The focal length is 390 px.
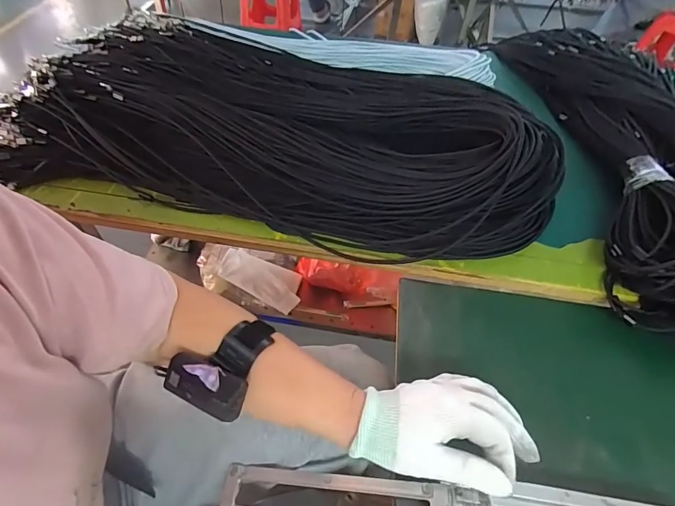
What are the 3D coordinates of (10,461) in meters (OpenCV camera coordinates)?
(-0.184, 0.117, 0.216)

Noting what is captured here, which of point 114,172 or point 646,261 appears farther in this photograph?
point 114,172

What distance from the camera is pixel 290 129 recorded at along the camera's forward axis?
1.751 ft

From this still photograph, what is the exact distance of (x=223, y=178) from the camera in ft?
1.666

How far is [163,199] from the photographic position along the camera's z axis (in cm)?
50.2

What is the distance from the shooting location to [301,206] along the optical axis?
48.5 centimetres

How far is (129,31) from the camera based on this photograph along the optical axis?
0.656 m

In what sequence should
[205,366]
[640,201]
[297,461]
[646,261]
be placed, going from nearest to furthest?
[205,366] < [297,461] < [646,261] < [640,201]

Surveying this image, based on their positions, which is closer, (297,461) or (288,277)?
(297,461)

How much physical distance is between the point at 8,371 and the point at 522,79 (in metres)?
0.850

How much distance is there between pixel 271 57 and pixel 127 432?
0.611 meters

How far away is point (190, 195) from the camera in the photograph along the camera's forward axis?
0.498m

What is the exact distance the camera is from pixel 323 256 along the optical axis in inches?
18.38

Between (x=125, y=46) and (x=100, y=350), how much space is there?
59.4 cm

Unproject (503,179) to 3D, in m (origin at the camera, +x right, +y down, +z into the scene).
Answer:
(0.182, -0.082, 0.441)

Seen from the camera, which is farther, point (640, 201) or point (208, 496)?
point (640, 201)

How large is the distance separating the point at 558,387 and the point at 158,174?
1.791 feet

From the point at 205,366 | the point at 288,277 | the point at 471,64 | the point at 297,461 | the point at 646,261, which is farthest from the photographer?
the point at 288,277

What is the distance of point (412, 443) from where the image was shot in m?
0.302

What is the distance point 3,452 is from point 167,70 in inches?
22.90

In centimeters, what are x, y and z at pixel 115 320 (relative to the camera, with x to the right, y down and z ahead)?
(-16.4, 4.9, 28.3)

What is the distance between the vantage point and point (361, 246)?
46.8cm

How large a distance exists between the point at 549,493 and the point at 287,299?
563mm
